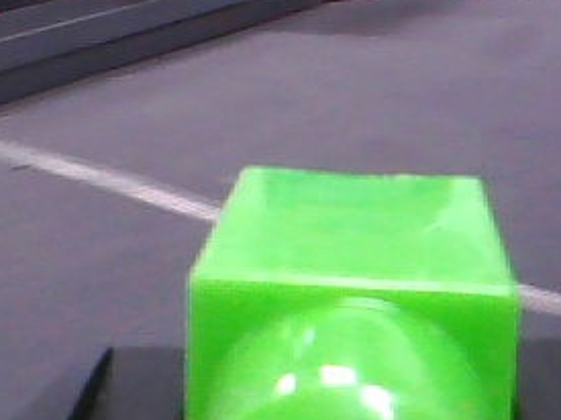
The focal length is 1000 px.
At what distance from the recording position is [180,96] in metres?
1.254

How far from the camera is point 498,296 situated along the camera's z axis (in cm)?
9.9

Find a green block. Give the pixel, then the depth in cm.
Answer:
(353, 257), 10.4 cm

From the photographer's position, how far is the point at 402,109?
1158 millimetres

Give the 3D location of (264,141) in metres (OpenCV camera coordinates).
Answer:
(-0.018, -0.073, 1.082)

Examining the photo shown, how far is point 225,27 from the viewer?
1502 mm

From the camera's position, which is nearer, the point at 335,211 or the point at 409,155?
the point at 335,211

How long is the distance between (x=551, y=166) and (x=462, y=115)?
0.598ft

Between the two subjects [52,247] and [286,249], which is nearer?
[286,249]

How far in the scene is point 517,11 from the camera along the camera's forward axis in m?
1.582

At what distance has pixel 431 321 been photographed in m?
0.100

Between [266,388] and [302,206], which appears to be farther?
[302,206]

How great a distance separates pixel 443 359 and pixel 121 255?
75.7 centimetres

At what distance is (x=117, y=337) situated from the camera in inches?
26.60

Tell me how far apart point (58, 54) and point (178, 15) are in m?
0.203

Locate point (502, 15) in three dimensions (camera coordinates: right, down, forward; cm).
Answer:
(35.0, -30.6, 155.6)

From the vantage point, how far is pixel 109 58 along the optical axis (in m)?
1.351

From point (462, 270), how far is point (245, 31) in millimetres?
1478
